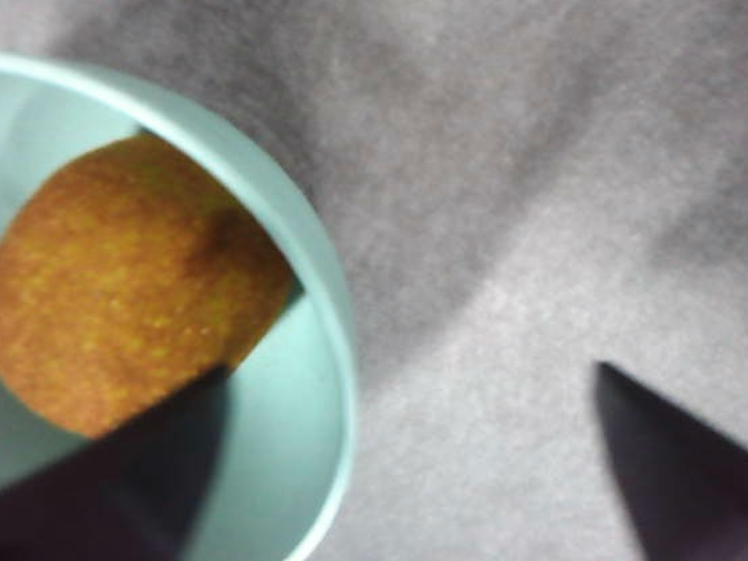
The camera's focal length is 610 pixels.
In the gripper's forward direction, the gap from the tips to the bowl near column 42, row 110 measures 3.2 centimeters.
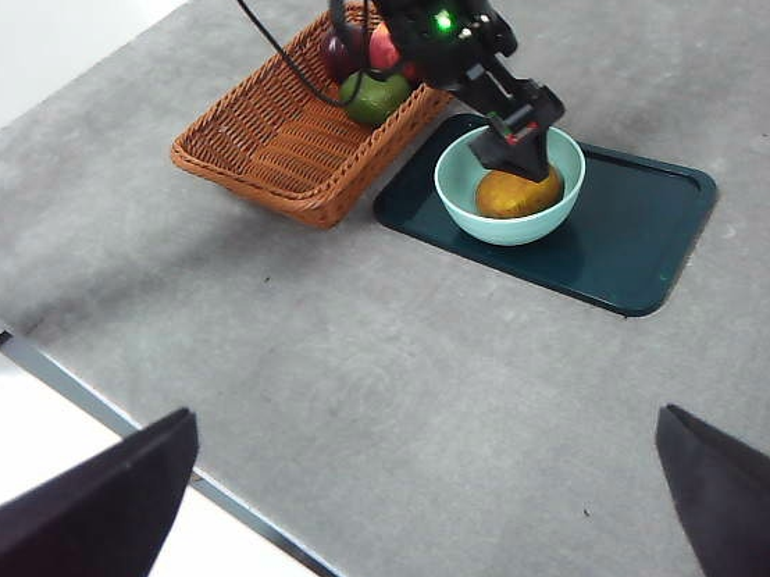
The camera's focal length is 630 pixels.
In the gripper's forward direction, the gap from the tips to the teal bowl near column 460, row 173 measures 42.0 centimeters.
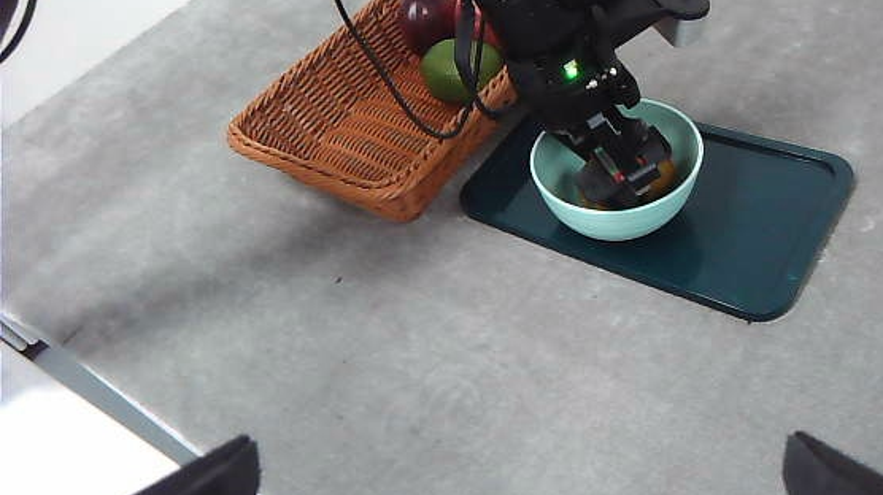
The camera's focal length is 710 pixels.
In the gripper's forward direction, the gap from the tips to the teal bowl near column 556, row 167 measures 41.2 centimeters.
